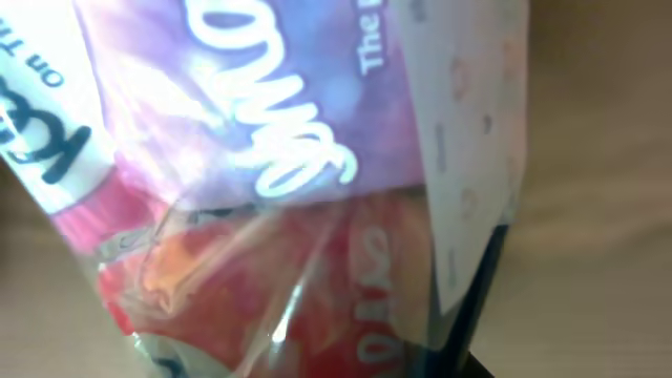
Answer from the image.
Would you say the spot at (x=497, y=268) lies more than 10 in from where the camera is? No.
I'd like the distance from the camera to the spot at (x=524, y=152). About 0.190 m.
